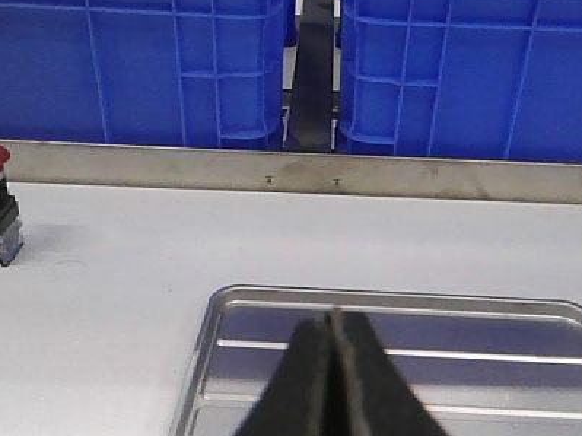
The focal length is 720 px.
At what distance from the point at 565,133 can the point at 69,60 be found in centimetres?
39.8

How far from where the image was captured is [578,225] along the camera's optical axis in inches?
22.03

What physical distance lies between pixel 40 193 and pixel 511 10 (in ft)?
1.292

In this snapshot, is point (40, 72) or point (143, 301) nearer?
point (143, 301)

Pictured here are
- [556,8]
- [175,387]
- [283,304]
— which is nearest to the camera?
[175,387]

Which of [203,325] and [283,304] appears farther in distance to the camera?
[283,304]

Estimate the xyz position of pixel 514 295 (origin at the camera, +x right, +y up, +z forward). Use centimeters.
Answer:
(14.7, -5.1, 47.3)

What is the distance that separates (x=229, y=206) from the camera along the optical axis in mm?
577

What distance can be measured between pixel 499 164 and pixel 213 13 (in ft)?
0.850

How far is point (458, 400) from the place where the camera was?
15.10 inches

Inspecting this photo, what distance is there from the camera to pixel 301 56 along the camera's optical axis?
2.503ft

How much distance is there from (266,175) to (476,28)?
206mm

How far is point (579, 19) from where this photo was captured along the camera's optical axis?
1.681ft

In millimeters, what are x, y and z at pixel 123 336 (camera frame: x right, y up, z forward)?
(-98, -69, 432)

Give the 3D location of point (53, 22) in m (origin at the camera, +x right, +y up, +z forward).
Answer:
(-0.179, 0.147, 0.543)

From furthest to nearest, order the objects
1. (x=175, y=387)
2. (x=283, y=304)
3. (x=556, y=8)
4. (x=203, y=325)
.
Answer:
(x=556, y=8), (x=283, y=304), (x=203, y=325), (x=175, y=387)

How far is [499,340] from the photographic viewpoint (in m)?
0.428

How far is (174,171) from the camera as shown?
604 millimetres

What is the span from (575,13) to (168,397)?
38.3 cm

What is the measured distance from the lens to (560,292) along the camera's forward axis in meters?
0.478

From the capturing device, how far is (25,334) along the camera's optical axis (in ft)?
1.417

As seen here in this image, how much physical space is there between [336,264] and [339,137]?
14.8 cm

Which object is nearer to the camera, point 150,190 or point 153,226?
point 153,226
